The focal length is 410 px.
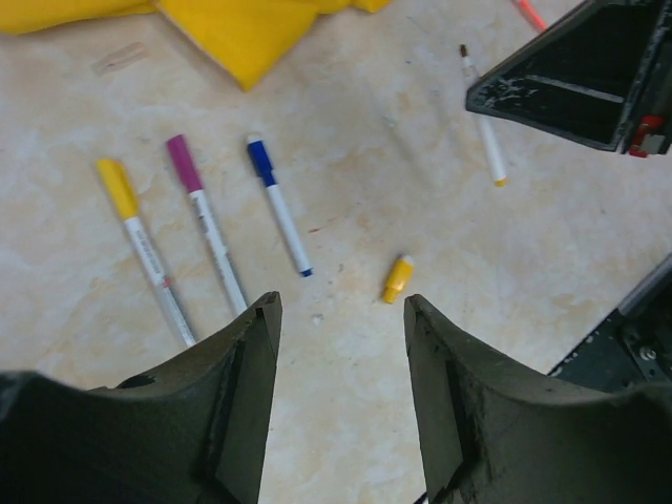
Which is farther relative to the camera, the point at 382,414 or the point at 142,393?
the point at 382,414

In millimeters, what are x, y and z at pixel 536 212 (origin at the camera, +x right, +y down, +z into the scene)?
(183, -38, 385)

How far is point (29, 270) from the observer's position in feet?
0.827

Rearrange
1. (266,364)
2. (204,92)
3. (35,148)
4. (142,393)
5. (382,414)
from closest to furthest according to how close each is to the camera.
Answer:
(142,393)
(266,364)
(35,148)
(204,92)
(382,414)

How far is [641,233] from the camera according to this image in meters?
0.427

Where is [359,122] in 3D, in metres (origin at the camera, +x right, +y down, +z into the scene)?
(0.015, -0.106, 0.335)

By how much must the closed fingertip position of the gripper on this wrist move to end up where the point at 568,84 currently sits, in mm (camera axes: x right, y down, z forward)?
(106, -98, 42)

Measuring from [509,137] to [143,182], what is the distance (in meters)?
0.318

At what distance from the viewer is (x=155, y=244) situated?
27.7 centimetres

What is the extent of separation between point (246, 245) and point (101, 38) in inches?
6.76

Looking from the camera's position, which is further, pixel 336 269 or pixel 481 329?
pixel 481 329

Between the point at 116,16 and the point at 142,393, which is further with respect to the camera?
the point at 116,16

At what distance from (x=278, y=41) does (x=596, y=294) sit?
1.210 feet

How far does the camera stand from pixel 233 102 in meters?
0.303

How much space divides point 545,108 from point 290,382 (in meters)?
0.236

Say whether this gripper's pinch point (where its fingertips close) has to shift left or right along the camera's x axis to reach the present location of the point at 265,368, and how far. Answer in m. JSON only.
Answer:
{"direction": "left", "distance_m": 0.023}

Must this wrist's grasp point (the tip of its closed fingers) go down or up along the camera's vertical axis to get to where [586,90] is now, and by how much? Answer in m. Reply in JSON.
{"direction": "up", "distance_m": 0.094}

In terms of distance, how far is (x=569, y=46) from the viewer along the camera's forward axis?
183 millimetres

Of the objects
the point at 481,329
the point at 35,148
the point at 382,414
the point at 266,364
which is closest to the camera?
the point at 266,364

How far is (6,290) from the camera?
0.247m

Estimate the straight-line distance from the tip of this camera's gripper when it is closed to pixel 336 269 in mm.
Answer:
168

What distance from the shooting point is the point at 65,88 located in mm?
268

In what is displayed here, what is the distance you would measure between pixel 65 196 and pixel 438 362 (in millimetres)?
268

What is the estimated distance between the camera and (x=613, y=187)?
422 mm

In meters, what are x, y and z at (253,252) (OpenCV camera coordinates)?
(-0.064, 0.000, 0.297)

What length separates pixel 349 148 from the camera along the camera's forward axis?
0.330 meters

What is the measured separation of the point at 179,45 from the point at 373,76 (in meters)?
0.152
